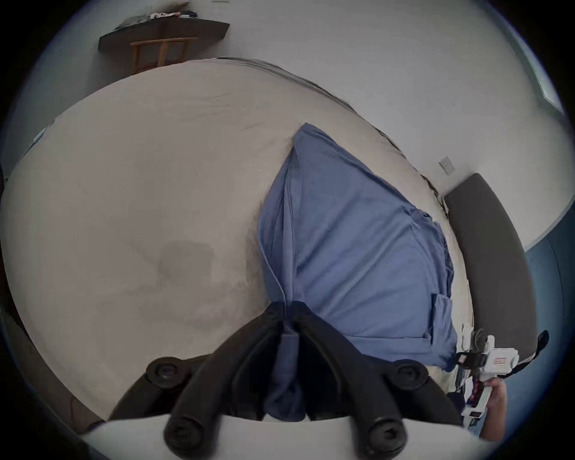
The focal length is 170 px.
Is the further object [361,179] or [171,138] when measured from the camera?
[361,179]

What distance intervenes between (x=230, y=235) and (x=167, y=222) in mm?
70

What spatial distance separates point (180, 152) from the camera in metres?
0.192

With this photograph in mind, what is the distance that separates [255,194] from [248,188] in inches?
0.54

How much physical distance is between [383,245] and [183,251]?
304 mm

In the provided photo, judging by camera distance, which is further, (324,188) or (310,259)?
(324,188)

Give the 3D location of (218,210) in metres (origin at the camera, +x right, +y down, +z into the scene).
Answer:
(-0.078, -0.022, 0.181)

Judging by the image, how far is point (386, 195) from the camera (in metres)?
0.380

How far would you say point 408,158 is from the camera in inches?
41.93

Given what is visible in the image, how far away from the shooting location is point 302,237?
0.209 meters

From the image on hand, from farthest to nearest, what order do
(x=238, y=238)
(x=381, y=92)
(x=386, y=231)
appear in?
(x=381, y=92) → (x=386, y=231) → (x=238, y=238)

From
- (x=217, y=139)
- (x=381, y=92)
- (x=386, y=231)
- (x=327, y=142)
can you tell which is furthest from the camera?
(x=381, y=92)

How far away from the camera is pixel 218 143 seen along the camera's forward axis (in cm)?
23.0

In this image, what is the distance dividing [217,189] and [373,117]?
1263 mm

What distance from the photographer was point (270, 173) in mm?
245

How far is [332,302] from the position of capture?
184 mm

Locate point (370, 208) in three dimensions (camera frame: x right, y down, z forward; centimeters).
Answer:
(16.7, -4.4, 31.5)

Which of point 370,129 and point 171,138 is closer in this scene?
point 171,138

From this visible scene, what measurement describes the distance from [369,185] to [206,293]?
1.269 ft

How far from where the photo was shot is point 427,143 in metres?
0.901

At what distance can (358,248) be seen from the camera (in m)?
0.244

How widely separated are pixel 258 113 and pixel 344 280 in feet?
1.255

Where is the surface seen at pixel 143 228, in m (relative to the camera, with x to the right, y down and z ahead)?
(-0.147, -0.002, 0.132)
